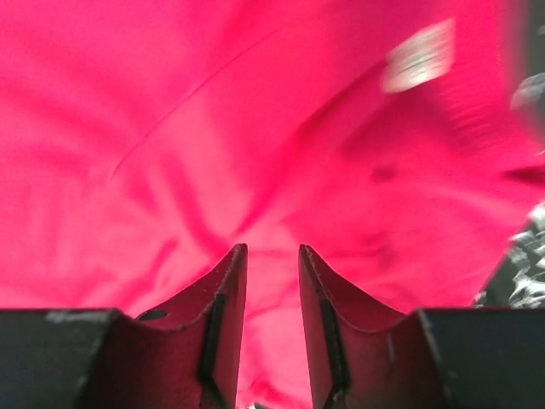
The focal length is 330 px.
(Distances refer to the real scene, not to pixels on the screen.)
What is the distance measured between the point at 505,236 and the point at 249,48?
182 mm

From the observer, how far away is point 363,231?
20.7 centimetres

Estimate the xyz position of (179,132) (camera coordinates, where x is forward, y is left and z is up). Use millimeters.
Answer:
(191, 55, 43)

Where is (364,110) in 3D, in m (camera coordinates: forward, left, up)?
(0.170, -0.046, 0.050)

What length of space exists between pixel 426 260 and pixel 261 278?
0.114 meters

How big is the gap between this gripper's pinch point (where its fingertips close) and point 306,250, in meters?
0.020

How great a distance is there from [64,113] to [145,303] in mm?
162

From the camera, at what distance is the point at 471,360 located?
3.1 cm

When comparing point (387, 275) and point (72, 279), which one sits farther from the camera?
point (72, 279)

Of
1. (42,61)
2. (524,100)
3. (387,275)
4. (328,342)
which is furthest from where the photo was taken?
(387,275)

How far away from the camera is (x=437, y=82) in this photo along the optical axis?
0.520 ft

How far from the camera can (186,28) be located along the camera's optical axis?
0.523ft

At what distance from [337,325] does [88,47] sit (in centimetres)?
18.5

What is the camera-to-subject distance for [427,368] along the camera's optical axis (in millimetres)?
33

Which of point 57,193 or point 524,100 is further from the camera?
point 57,193

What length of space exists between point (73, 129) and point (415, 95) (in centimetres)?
19.7

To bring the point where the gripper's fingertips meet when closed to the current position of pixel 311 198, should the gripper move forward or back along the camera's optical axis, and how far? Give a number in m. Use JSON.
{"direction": "forward", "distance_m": 0.048}

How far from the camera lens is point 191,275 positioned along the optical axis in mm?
255

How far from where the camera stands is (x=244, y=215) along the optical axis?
217 mm

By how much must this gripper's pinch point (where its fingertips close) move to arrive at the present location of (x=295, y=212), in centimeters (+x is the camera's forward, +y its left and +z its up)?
(5.7, -1.4, 1.7)

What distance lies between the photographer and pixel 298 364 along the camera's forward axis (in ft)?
0.977

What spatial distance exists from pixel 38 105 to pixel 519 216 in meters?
0.289

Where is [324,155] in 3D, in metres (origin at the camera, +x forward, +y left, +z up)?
(0.185, -0.027, 0.029)

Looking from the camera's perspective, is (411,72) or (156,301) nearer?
(411,72)

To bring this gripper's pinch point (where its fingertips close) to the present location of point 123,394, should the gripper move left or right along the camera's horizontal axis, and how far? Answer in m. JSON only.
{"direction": "left", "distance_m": 0.016}

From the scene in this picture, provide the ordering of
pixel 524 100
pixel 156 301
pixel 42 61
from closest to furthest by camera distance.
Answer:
pixel 524 100
pixel 42 61
pixel 156 301

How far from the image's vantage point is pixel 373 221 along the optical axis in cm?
20.2
